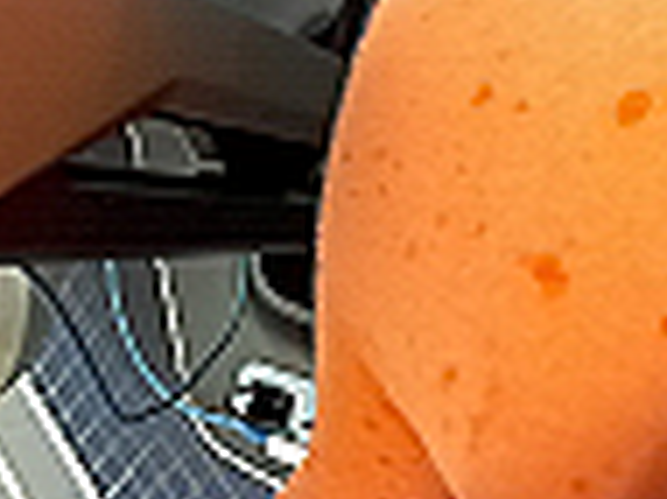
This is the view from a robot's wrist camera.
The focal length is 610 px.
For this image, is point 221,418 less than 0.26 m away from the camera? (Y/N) N
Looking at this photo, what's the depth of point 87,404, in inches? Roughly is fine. around 42 in
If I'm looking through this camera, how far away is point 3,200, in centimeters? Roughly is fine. around 15 cm
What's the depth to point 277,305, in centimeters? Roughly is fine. around 46 cm
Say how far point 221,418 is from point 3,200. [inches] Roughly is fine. around 14 in
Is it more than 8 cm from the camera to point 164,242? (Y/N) Y
